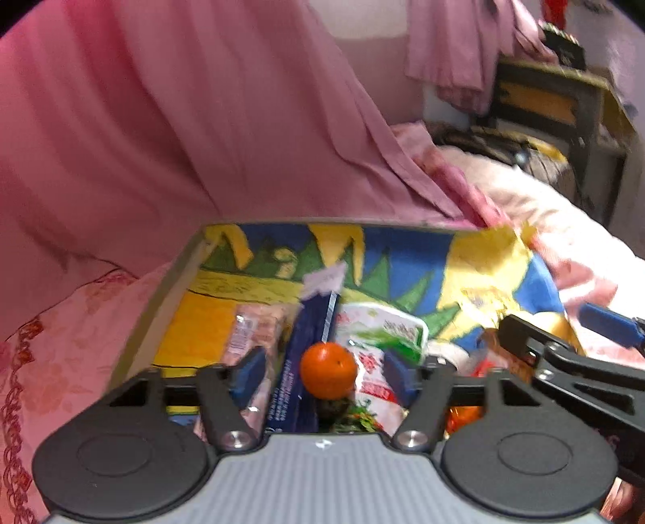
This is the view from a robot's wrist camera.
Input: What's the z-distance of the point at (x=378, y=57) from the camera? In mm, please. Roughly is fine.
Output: approximately 495 millimeters
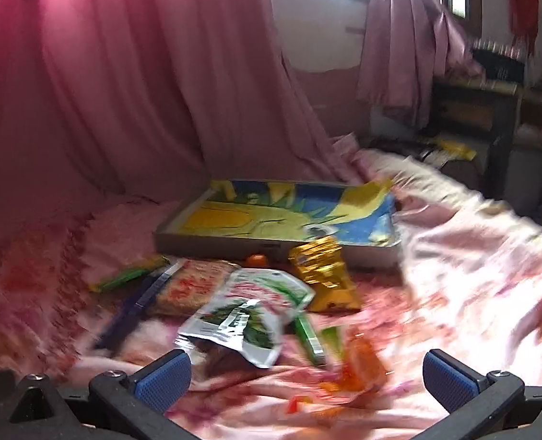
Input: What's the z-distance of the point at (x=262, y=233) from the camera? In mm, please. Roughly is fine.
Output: approximately 580 millimeters
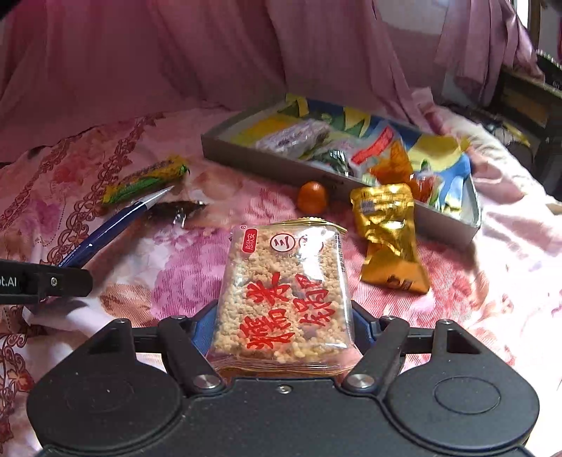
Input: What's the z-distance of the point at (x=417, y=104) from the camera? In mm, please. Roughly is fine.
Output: approximately 518 millimeters
